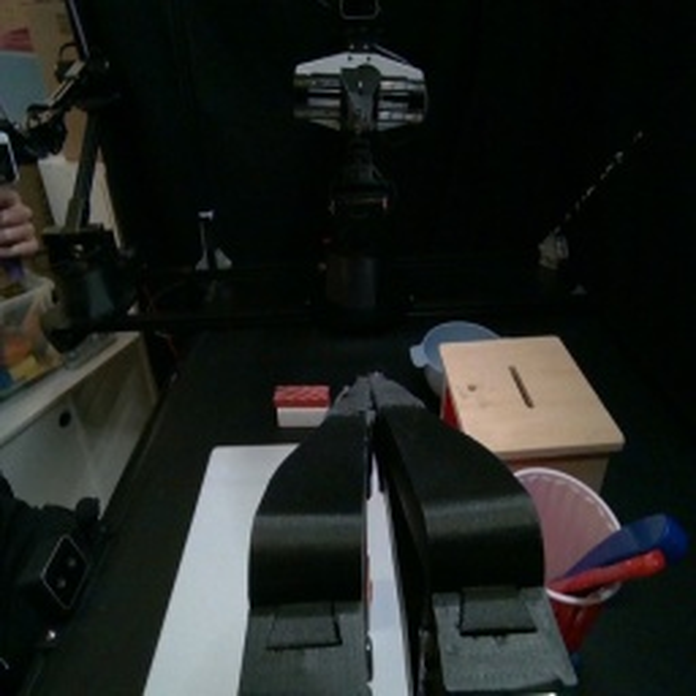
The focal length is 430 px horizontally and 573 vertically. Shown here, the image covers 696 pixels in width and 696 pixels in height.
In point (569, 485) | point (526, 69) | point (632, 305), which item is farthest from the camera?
point (526, 69)

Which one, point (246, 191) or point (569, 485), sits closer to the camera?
point (569, 485)

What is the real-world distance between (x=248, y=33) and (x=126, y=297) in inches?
17.65

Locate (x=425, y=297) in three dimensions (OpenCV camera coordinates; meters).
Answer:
(0.145, -0.075, 0.828)

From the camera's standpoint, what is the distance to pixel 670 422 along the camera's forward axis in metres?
0.579

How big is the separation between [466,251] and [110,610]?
0.837 metres

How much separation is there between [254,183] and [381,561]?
0.689m

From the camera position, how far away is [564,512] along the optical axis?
36.8 centimetres

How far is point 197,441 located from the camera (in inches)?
22.00

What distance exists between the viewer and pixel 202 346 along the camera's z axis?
71.7 cm

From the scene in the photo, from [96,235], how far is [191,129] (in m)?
0.258

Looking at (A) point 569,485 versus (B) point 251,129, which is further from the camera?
(B) point 251,129

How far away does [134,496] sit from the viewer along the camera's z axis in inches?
19.52

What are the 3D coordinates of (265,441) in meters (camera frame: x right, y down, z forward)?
(-0.112, 0.091, 0.558)

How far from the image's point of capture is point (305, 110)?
498 millimetres

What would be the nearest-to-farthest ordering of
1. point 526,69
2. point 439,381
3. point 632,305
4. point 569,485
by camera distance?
point 569,485
point 439,381
point 632,305
point 526,69

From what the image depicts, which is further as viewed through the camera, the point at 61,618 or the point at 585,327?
the point at 585,327

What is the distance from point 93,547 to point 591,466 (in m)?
0.506

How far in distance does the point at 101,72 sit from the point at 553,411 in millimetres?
853

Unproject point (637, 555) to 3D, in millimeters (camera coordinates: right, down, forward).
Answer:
(176, 95, 258)

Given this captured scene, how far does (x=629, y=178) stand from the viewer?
27.64 inches

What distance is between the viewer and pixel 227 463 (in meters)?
0.531

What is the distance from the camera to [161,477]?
1.697 feet
